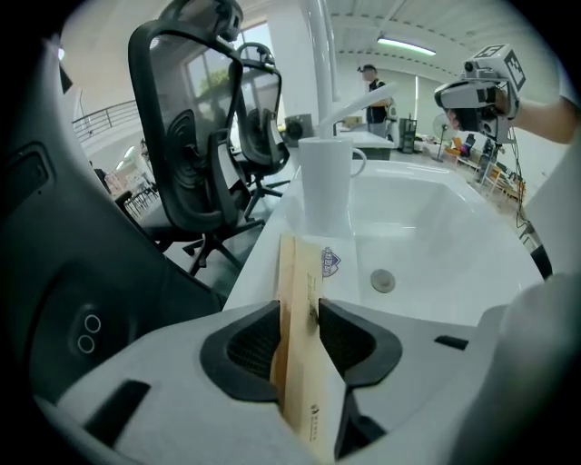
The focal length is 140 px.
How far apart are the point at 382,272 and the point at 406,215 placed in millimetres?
192

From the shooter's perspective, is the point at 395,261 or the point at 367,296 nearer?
the point at 367,296

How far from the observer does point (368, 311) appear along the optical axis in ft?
0.256

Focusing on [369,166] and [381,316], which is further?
[369,166]

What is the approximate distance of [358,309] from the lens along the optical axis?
3.35 inches

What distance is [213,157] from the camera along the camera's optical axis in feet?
1.265

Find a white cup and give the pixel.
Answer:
(326, 187)

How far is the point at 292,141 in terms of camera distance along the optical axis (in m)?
3.442

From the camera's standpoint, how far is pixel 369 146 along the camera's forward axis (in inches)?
26.08

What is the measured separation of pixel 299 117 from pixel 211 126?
360.9 cm

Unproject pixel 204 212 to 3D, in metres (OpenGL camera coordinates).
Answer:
(-0.318, 0.072, -0.440)

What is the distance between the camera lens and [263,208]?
1.238m

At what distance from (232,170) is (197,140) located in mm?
174

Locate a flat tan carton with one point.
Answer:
(305, 291)

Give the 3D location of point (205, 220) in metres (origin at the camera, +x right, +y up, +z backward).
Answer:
(-0.303, 0.044, -0.427)

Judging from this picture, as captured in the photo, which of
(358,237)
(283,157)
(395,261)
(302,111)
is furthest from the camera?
(302,111)

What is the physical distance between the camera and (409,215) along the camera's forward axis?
0.326m

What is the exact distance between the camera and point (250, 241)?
0.976 meters

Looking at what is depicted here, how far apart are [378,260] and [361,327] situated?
11.86 inches
